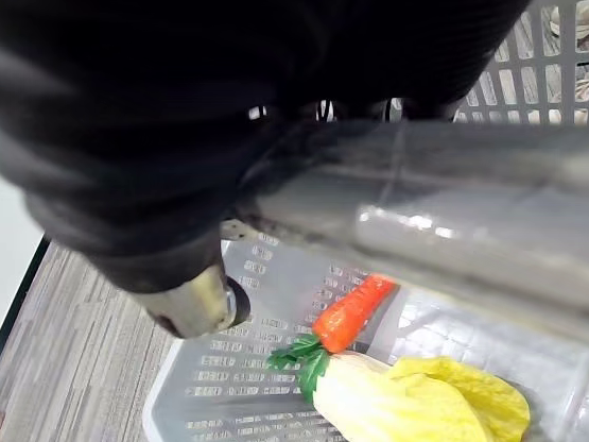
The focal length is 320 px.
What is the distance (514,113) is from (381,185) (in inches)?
8.43

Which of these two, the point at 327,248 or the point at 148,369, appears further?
the point at 148,369

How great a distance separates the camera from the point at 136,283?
71 millimetres

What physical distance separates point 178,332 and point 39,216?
0.049m

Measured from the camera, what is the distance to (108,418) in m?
0.760

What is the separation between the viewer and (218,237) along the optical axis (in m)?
0.075

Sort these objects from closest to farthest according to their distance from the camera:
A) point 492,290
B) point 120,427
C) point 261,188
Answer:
point 492,290 < point 261,188 < point 120,427

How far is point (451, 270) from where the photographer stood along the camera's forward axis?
0.178ft

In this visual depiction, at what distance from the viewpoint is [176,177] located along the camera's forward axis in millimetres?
57

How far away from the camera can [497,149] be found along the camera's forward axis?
2.15 inches

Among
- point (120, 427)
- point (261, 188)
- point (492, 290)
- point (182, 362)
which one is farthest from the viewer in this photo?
point (120, 427)

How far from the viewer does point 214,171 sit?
0.061 m

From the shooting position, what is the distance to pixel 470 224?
52 mm

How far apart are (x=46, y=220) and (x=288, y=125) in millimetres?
56

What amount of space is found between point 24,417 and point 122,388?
0.378m

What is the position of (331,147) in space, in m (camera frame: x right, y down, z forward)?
(0.008, -0.016, 0.074)

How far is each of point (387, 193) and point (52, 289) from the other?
1.408 meters

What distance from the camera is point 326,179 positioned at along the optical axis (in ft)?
0.227

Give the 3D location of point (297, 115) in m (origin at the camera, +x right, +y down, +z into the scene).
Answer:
(0.001, -0.027, 0.085)

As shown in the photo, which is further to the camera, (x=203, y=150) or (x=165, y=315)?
(x=165, y=315)

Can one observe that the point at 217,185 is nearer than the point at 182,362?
Yes

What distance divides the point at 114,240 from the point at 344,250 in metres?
0.045

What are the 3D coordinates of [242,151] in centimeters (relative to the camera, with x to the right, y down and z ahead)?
(-1.0, -1.4, 6.5)
